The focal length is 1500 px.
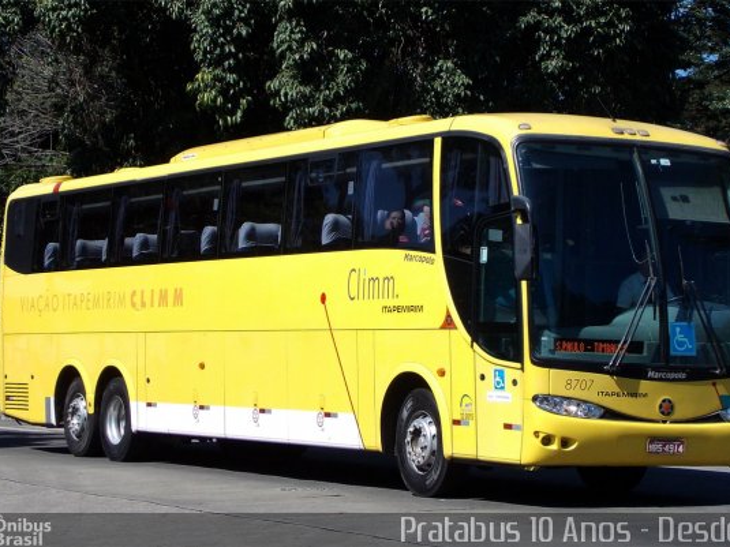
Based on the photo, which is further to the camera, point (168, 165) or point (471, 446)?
point (168, 165)

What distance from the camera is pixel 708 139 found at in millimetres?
14511

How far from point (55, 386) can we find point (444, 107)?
6914 mm

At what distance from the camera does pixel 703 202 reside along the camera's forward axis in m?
14.0

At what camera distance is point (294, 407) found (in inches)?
649

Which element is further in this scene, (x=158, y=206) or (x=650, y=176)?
(x=158, y=206)

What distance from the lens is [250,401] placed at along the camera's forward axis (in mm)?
17336

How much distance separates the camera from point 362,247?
15.2 metres

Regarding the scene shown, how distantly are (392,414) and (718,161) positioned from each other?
13.3 ft

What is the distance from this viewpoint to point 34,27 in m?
25.1

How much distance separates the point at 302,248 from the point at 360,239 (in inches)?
47.2

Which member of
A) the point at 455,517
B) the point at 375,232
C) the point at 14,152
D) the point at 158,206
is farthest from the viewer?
the point at 14,152

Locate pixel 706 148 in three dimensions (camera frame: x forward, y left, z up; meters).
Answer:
(14.32, -3.27, 1.20)

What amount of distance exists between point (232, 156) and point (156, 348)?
2915 millimetres

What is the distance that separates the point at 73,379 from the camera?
21037 mm

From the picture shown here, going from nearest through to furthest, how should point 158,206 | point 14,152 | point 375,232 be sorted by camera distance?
point 375,232, point 158,206, point 14,152

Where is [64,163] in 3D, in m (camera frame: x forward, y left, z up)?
(29.38, 5.87, 2.16)

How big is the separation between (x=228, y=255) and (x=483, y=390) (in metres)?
5.17

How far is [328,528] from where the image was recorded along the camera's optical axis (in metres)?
11.6

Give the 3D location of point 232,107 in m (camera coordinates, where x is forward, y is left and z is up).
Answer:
(22.72, 2.00, 2.52)

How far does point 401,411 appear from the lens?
14.7 meters

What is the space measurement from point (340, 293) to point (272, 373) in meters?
1.78

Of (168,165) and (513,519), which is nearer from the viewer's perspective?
(513,519)
